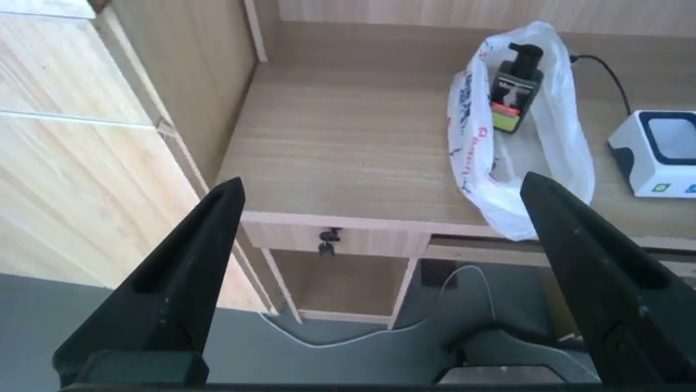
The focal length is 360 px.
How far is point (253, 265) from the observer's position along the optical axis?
80.6 cm

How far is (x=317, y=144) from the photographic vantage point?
558 millimetres

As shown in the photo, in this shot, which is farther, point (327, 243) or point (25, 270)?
point (25, 270)

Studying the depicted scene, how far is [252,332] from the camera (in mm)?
1097

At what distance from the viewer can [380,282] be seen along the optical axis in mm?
1055

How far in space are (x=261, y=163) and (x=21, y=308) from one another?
1.190 meters

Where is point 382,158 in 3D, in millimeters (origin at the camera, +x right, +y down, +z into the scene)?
(60, -67, 542)

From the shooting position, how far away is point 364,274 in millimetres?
1067

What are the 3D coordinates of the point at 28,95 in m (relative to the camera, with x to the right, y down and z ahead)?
(-0.354, -0.123, 0.414)

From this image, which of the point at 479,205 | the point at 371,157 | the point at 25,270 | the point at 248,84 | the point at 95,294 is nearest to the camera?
the point at 479,205

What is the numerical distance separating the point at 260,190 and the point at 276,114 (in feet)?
0.497

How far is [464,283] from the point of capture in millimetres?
1178

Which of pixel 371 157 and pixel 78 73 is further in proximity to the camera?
pixel 371 157

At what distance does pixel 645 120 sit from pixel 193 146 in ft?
2.060

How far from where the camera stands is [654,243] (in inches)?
18.88

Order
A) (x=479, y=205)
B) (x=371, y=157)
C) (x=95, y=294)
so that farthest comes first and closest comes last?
(x=95, y=294) > (x=371, y=157) > (x=479, y=205)

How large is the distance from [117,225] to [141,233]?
0.042m

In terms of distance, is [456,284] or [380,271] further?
[456,284]

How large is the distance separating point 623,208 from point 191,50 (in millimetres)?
619

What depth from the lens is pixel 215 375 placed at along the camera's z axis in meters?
1.047

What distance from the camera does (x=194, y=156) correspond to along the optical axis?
1.668ft

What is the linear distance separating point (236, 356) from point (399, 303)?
526 millimetres

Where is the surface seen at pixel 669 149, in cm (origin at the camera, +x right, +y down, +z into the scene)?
(43.7, -7.2, 47.7)
